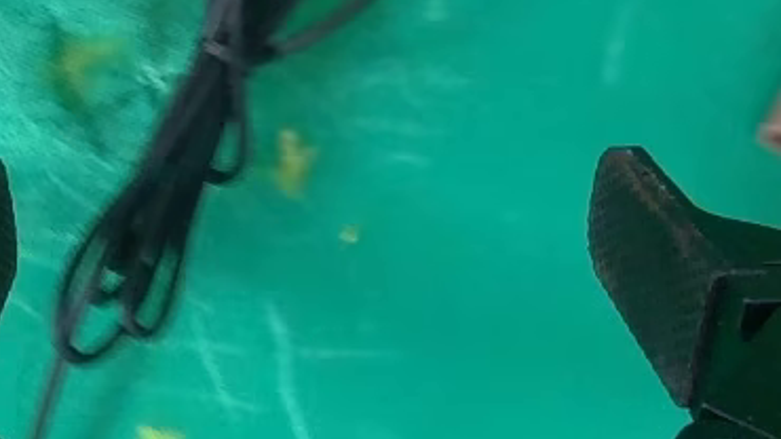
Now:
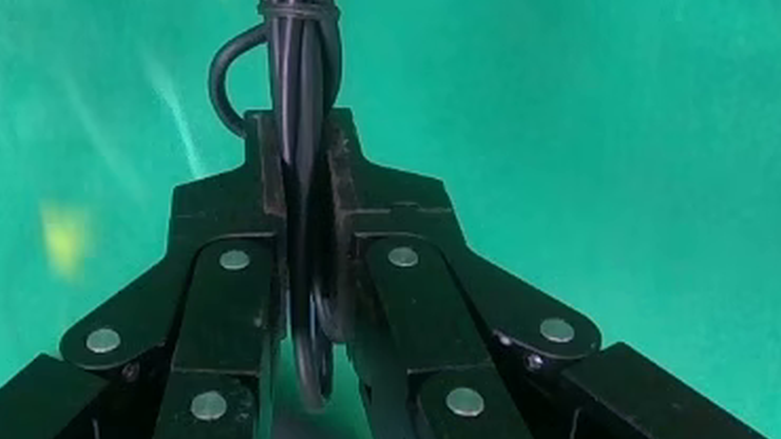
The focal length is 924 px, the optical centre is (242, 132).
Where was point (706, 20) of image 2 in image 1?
out of view
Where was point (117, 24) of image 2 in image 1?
[250, 265]
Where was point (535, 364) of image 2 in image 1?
on the gripper
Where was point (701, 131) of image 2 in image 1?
out of view
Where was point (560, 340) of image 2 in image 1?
on the gripper
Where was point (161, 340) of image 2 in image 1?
on the gripper
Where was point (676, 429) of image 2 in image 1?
on the gripper
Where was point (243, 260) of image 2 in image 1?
on the gripper
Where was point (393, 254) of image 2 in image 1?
on the gripper
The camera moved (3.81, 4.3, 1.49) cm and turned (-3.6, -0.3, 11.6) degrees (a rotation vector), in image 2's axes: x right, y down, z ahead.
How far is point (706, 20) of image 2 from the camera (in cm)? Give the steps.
Same point in image 1: out of view, so can't triangulate
Estimated depth ≈ 29.1 cm
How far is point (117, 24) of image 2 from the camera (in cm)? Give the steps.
Same point in image 1: (250, 265)
Lens distortion: small
With the camera's turn undone = (250, 265) rotated by (3.6, 0.3, -11.6) degrees = (275, 202)
Shift in y = 202 − 24 = 178 px
Pixels from centre = 202 − 132 = 70 px
Depth = (focal length × move down − pixels from centre × move ahead) / shift = (924 × 4.3 − 70 × 1.49) / 178 = (3973.2 − 104.3) / 178 = 3868.9 / 178 = 21.7 cm
